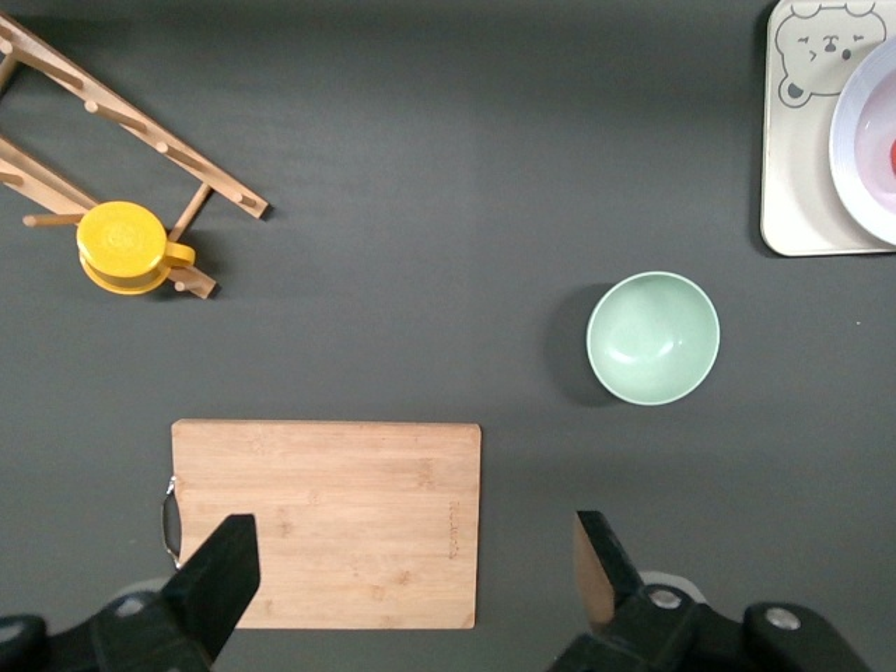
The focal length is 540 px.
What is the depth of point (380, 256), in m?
0.573
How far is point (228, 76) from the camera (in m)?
0.545
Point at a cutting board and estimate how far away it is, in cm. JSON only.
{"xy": [366, 507], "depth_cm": 59.6}
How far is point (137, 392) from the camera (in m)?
0.582
